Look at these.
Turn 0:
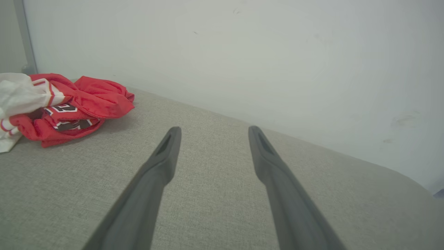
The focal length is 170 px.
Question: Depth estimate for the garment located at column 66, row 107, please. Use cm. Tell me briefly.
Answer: Approximately 23.8 centimeters.

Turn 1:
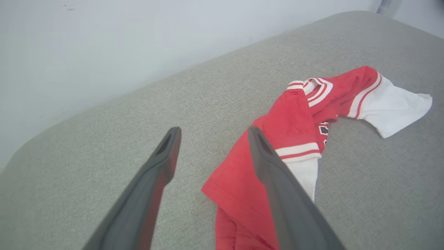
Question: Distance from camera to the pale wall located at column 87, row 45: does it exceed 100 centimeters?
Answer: nope

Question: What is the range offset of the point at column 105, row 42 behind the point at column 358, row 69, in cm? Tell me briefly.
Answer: I'd say 19.7 centimeters.

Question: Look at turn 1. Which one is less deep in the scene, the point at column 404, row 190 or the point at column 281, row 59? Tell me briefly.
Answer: The point at column 404, row 190 is nearer the lens.

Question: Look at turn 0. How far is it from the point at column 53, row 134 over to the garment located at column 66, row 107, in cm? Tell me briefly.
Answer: About 4.1 centimeters, straight-line.

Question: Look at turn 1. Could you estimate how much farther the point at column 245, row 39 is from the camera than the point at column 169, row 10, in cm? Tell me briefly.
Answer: By about 17.9 centimeters.

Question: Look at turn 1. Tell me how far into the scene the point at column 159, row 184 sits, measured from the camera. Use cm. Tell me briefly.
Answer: Roughly 7.2 centimeters from the viewpoint.

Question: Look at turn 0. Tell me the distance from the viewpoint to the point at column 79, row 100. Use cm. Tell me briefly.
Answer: That's 24.8 centimeters.

